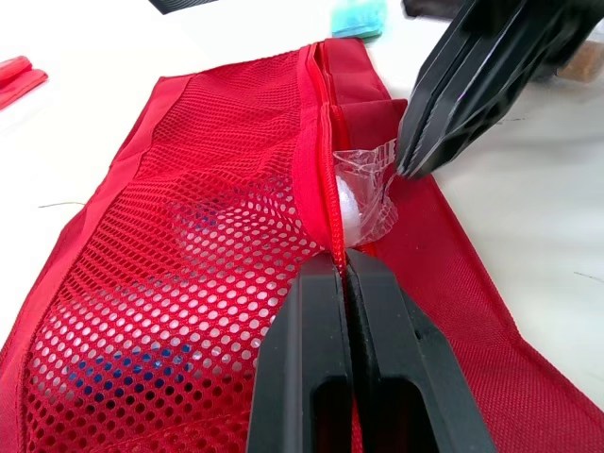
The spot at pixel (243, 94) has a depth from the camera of 9.1 in.
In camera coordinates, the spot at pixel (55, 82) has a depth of 16.5 in.
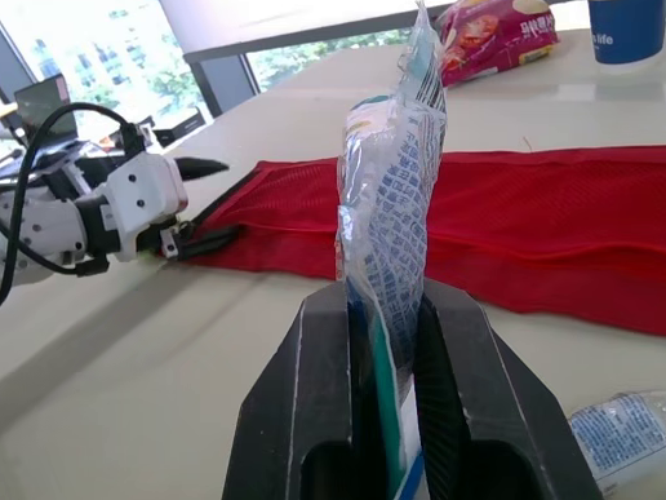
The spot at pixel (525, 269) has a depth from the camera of 11.8 in.
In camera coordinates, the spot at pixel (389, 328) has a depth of 3.0 in.
